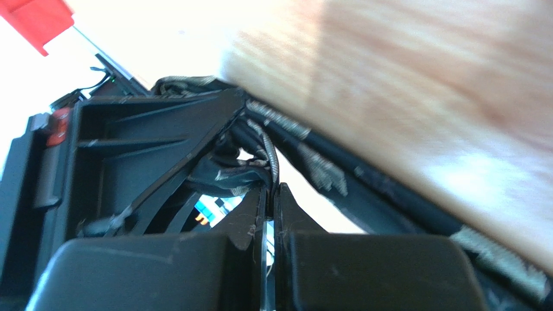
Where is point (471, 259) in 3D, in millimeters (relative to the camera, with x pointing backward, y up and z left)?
(-92, -35, -67)

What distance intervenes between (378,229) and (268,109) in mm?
73

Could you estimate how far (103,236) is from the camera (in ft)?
0.37

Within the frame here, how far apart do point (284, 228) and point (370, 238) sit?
5.1 centimetres

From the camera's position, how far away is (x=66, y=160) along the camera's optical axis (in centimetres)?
12.2

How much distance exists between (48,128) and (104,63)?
0.48 meters

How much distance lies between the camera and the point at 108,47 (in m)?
0.41

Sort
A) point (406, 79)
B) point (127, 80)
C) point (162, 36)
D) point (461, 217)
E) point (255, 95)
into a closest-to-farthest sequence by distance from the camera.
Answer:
point (406, 79)
point (461, 217)
point (255, 95)
point (162, 36)
point (127, 80)

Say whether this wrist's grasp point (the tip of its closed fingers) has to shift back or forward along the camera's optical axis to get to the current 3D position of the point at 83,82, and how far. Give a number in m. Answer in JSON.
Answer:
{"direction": "forward", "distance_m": 0.424}

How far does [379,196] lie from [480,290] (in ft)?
0.26

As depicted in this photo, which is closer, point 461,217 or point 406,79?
point 406,79

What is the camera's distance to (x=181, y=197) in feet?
0.49

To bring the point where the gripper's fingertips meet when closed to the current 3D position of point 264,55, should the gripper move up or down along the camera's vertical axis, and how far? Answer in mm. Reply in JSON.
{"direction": "up", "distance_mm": 57}

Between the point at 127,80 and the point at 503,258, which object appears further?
the point at 127,80

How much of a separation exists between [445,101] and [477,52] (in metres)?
0.01

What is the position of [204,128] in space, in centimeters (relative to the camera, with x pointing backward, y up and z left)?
(-13.9, 1.3, 3.4)

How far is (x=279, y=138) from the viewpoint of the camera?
0.436 ft

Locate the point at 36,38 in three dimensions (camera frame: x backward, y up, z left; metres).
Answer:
(-0.417, 0.176, 0.358)

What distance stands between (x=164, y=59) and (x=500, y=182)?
0.770 ft

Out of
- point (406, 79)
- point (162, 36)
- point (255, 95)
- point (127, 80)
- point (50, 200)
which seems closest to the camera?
point (406, 79)

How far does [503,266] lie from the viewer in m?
0.09

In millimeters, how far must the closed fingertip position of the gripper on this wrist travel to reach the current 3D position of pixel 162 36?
130

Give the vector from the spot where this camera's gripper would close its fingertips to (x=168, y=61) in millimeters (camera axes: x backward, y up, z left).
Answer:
(-74, 93, 84)

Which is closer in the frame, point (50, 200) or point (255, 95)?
point (50, 200)

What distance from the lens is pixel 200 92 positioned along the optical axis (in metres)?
0.16

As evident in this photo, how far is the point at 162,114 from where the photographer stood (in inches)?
5.73

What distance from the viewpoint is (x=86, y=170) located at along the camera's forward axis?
125 mm
